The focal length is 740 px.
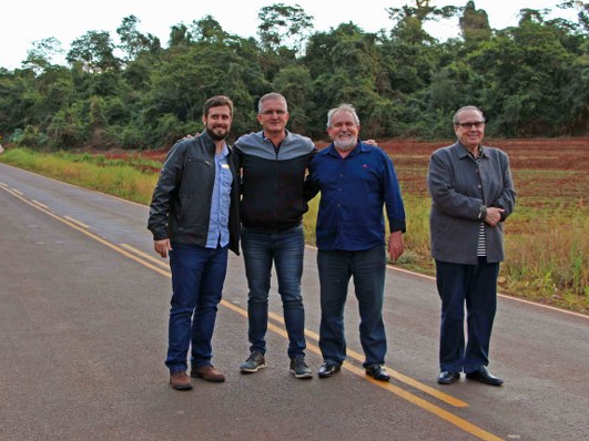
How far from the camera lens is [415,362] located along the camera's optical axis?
624cm

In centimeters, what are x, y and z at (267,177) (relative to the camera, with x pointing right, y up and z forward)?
(-20, 32, 557)

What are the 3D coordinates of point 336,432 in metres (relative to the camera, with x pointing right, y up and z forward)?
(0.25, -1.29, 4.63)

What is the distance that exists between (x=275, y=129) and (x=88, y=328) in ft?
10.3

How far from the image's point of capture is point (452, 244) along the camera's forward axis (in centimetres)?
563

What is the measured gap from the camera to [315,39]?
76949mm

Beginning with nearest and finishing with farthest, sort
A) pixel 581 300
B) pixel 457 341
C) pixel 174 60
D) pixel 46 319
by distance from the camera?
pixel 457 341, pixel 46 319, pixel 581 300, pixel 174 60

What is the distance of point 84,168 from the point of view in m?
37.8

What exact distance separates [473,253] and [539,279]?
5346 millimetres

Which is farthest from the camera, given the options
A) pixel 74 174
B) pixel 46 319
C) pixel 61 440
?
pixel 74 174

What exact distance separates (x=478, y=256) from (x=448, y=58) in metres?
71.7

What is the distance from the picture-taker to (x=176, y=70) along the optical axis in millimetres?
66586

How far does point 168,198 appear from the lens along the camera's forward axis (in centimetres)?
546

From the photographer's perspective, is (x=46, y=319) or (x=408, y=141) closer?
(x=46, y=319)

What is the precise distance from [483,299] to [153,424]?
8.52 feet

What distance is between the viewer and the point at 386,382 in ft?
18.5

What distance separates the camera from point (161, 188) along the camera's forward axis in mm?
5398

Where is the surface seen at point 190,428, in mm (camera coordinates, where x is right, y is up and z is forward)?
(-655, -1302, 4683)

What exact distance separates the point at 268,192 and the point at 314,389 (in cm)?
148

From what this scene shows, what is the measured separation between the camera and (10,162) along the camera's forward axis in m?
58.2

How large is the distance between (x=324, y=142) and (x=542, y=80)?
1818cm

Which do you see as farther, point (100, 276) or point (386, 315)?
point (100, 276)
